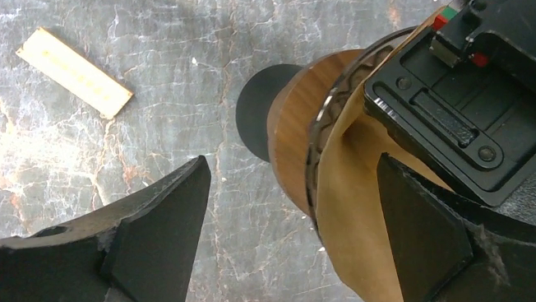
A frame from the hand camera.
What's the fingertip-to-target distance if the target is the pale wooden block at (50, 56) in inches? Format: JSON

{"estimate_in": 8.3}

